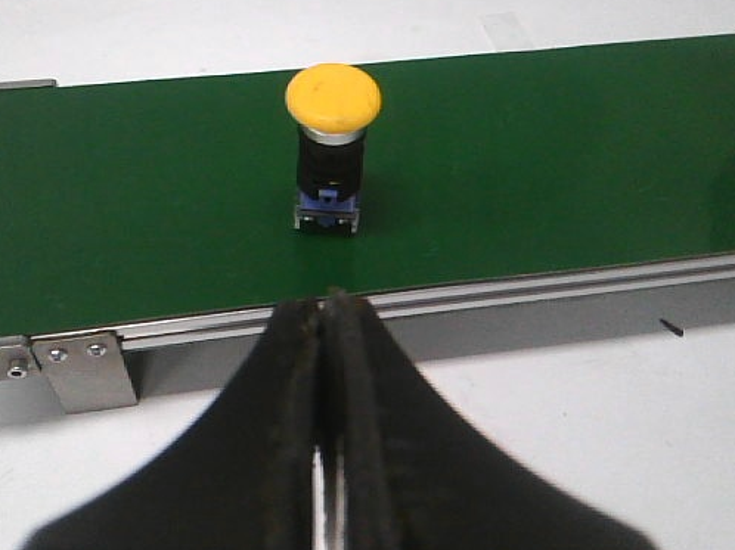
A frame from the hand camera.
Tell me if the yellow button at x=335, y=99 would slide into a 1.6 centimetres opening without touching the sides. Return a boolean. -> False
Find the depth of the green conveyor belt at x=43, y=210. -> 33.7 centimetres
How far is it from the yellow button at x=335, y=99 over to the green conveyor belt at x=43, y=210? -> 15.4 centimetres
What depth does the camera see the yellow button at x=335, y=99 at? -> 27.6 centimetres
